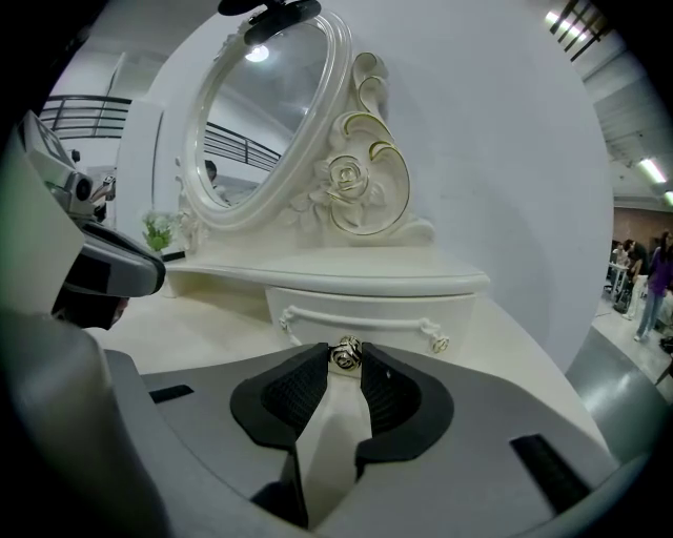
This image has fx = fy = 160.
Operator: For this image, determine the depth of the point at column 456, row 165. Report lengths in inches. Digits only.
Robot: 6.4
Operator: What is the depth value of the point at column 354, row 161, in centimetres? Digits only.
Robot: 18.3
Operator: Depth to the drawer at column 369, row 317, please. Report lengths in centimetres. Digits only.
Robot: 10.9
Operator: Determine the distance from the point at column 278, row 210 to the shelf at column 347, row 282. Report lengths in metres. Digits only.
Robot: 0.209
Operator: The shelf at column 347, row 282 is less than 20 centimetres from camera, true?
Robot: yes
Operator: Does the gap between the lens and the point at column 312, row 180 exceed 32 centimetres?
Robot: no
